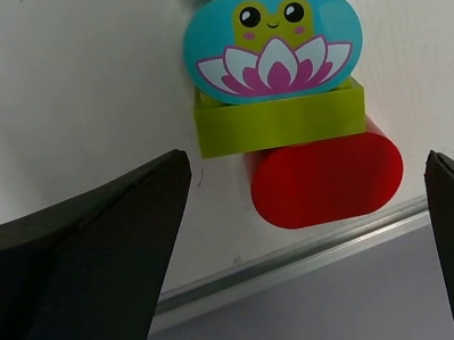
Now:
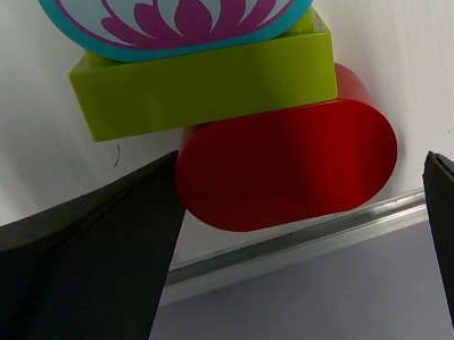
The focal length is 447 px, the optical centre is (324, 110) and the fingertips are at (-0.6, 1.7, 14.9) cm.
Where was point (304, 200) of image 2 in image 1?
[339, 205]
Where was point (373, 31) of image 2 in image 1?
[385, 80]
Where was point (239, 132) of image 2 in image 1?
[302, 154]
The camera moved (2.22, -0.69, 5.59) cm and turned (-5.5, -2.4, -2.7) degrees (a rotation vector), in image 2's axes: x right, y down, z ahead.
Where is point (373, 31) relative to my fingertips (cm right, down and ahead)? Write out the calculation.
In image 1: (385, 80)
Lens distortion: small
Without the rotation = (385, 80) rotated by (5.5, 2.4, 2.7) degrees = (407, 40)
Disparity in x = 407 - 373 = 34 px
Pixels from centre = 407 - 324 = 83 px
Depth = (focal length × move right - pixels from centre × move ahead) / disparity = (447 × 2.22 - 83 × 5.59) / 34 = (992.34 - 463.97) / 34 = 528.37 / 34 = 15.5 cm
Right of the camera = (x - centre x) × depth / focal length = (373 - 324) × 15.5 / 447 = 1.7 cm
Down from the camera = (y - centre y) × depth / focal length = (31 - 110) × 15.5 / 447 = -2.7 cm
Offset = (right, down, depth) - fingertips = (1.7, -2.7, 15.5) - (-0.6, 1.7, 14.9) = (2.3, -4.4, 0.6) cm
Would closing now pinch that exact spot? no
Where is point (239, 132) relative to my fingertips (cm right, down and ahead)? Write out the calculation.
In image 1: (302, 154)
Lens distortion: small
Without the rotation = (302, 154) rotated by (5.5, 2.4, 2.7) degrees = (320, 110)
Disparity in x = 320 - 239 = 81 px
Pixels from centre = 320 - 324 = -4 px
Depth = (focal length × move right - pixels from centre × move ahead) / disparity = (447 × 2.22 - (-4) × 5.59) / 81 = (992.34 - (-22.36)) / 81 = 1014.7 / 81 = 12.5 cm
Right of the camera = (x - centre x) × depth / focal length = (239 - 324) × 12.5 / 447 = -2.4 cm
Down from the camera = (y - centre y) × depth / focal length = (132 - 110) × 12.5 / 447 = 0.6 cm
Offset = (right, down, depth) - fingertips = (-2.4, 0.6, 12.5) - (-0.6, 1.7, 14.9) = (-1.8, -1.1, -2.4) cm
Would closing now pinch that exact spot? no
